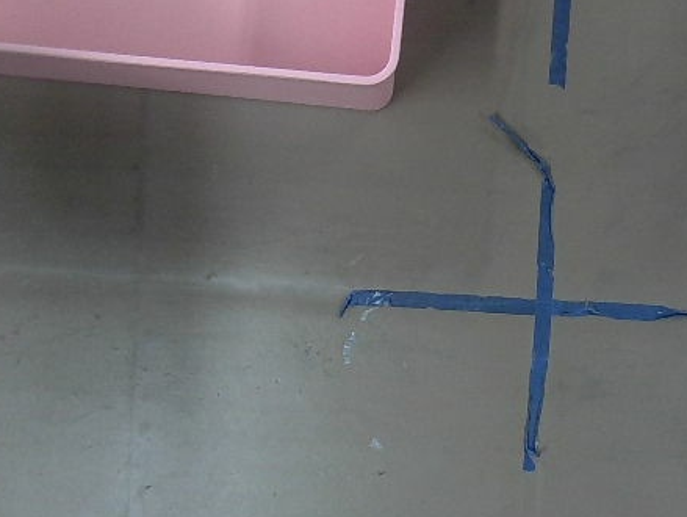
Looking through the camera, the surface at (201,400) is about 46.2 cm away.
The distance between the camera and the surface at (96,389) comes out to 47.0 cm.
The depth of the surface at (188,5) is 46.3 cm.
